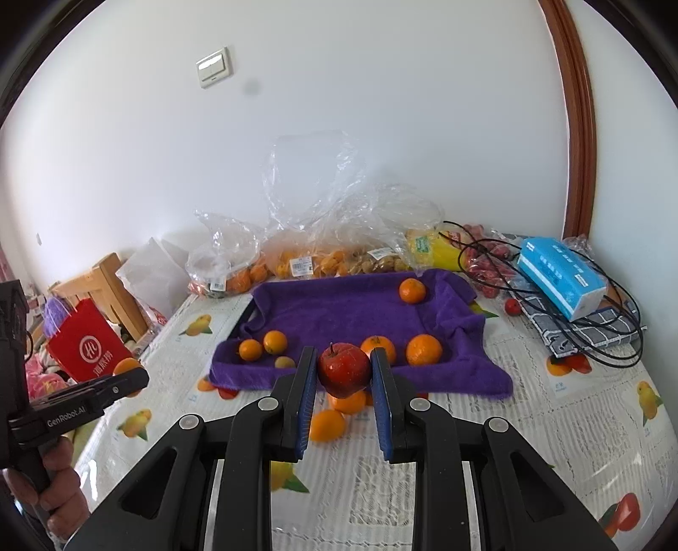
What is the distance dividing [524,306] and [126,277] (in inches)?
34.99

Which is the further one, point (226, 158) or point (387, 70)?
point (226, 158)

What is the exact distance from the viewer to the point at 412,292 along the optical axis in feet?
1.288

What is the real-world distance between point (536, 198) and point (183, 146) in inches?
34.89

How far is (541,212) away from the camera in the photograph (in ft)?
1.564

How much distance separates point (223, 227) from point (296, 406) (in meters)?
0.438

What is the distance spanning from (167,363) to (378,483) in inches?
15.61

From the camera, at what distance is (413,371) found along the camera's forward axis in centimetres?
26.1

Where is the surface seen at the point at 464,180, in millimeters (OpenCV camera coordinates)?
(260, -233, 483)

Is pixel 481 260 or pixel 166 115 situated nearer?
pixel 481 260

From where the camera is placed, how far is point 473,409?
0.238m

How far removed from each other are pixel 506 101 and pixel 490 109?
0.050 m

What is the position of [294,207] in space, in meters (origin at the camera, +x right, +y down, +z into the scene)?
(-0.072, -0.118, 0.363)

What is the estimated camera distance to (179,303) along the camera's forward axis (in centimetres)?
61.4

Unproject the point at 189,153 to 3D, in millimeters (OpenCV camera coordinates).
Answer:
(-399, -350, 520)

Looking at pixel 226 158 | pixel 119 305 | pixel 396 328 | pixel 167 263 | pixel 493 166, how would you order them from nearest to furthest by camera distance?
pixel 396 328 → pixel 493 166 → pixel 226 158 → pixel 167 263 → pixel 119 305

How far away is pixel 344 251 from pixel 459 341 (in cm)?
29.7

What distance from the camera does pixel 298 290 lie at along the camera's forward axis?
463 mm

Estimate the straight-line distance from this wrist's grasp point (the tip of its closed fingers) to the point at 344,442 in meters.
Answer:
0.166

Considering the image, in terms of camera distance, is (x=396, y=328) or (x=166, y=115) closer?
(x=396, y=328)

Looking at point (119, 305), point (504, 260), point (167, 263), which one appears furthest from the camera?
point (119, 305)

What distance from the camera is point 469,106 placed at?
39.2cm

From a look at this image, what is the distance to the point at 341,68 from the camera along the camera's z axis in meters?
0.389

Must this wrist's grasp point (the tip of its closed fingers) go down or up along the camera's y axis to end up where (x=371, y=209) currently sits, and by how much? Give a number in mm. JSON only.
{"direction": "up", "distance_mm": 134}

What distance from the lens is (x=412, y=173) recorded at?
0.498 meters

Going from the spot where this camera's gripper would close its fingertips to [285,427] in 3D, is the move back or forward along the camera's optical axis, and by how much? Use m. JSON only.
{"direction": "back", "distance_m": 0.060}

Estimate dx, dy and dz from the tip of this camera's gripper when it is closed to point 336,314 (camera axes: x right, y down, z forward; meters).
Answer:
(-0.013, 0.005, 0.286)
